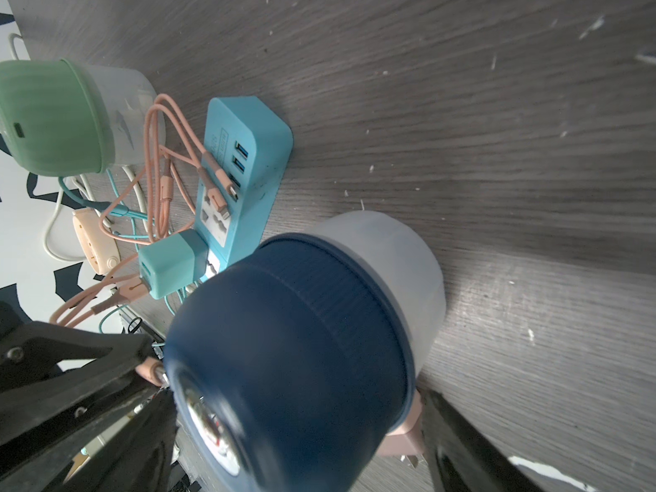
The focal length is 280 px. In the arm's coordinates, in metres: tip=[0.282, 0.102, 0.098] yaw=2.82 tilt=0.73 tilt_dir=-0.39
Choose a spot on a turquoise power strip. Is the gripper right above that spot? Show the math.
Turquoise power strip: pixel (248, 138)
Spot straight below the gripper: (311, 403)
Error right in the image ≈ -0.099 m
Error up in the image ≈ 0.071 m
Image right, in the arm's axes = (cos(yaw), sin(yaw)) = (cos(2.82), sin(2.82)) = (-0.949, 0.316)
Image up, in the arm's axes = (-sin(yaw), cos(yaw)) = (-0.316, -0.949)
Move = error right × image right + error up × image up = -0.099 × (-0.949, 0.316) + 0.071 × (-0.316, -0.949) = (0.072, -0.099) m
Goal = tip + move = (0.282, 0.102) + (0.072, -0.099) = (0.354, 0.003) m
Length of the move = √(0.072² + (-0.099)²) = 0.122 m
Lined up (within 0.02 m)? 0.122 ≥ 0.02, so no
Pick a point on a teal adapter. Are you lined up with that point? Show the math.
Teal adapter: pixel (172, 259)
Spot straight below the gripper: (311, 403)
Error right in the image ≈ -0.160 m
Error up in the image ≈ -0.012 m (measured in the arm's xy plane; from this camera angle, the point appears above the landing spot)
Image right, in the arm's axes = (cos(yaw), sin(yaw)) = (cos(2.82), sin(2.82)) = (-0.949, 0.316)
Image up, in the arm's axes = (-sin(yaw), cos(yaw)) = (-0.316, -0.949)
Move = error right × image right + error up × image up = -0.160 × (-0.949, 0.316) + (-0.012) × (-0.316, -0.949) = (0.156, -0.039) m
Goal = tip + move = (0.282, 0.102) + (0.156, -0.039) = (0.438, 0.063) m
Length of the move = √(0.156² + (-0.039)²) = 0.161 m
Lined up (within 0.02 m)? 0.161 ≥ 0.02, so no
